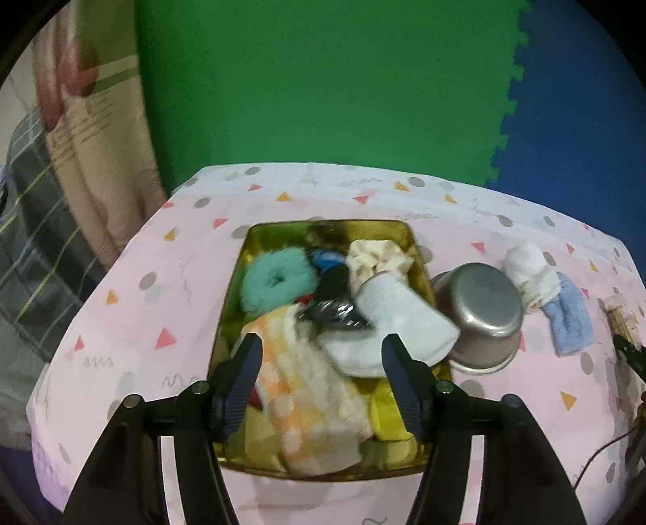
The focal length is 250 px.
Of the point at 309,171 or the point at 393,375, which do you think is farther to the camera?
the point at 309,171

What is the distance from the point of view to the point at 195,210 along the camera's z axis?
0.381 meters

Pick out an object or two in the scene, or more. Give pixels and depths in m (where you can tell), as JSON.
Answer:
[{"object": "dark protein pouch", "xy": [331, 313], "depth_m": 0.163}, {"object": "nubby blue towel", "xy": [567, 315]}, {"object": "ribbed white sock", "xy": [394, 323], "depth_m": 0.161}, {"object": "cream scrunchie", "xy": [378, 257], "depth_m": 0.258}, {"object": "upturned steel bowl", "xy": [483, 313], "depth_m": 0.187}, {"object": "orange-checked cloth", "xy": [307, 398], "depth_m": 0.150}]

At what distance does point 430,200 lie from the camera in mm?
365

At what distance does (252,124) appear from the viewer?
423mm

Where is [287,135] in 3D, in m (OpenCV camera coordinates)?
(-0.067, -0.271, 0.431)

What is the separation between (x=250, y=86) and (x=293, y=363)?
1.581 ft

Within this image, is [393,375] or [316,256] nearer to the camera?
[393,375]

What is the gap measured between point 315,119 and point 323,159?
0.275 feet

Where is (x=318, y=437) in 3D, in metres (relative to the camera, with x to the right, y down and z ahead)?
(-0.002, 0.103, 0.133)

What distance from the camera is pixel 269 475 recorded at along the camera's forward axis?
117 mm

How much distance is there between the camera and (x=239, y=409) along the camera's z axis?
78 millimetres

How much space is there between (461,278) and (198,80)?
588 millimetres

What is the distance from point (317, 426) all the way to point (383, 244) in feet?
0.638

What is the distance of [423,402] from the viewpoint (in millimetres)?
67

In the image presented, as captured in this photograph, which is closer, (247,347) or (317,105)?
(247,347)

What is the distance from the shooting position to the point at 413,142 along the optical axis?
1.265 feet

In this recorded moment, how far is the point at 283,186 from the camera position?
1.329ft
